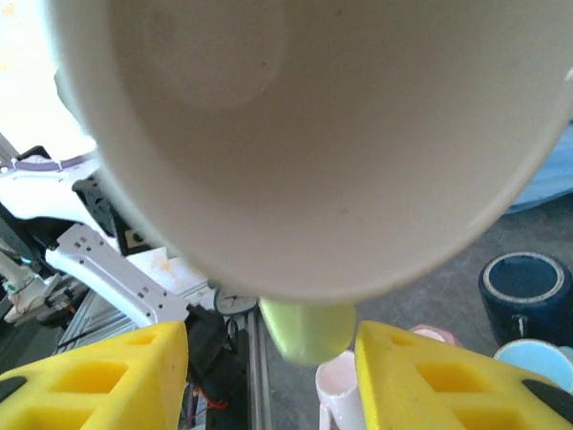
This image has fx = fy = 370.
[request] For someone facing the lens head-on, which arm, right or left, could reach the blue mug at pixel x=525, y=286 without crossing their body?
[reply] Left.
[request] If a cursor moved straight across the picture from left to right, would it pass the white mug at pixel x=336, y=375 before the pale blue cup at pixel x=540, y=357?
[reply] Yes.
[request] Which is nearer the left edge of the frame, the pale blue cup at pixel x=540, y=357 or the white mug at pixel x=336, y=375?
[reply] The white mug.
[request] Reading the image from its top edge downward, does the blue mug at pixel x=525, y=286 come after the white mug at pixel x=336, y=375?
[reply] No.
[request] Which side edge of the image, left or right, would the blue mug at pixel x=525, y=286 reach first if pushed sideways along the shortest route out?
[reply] Right.
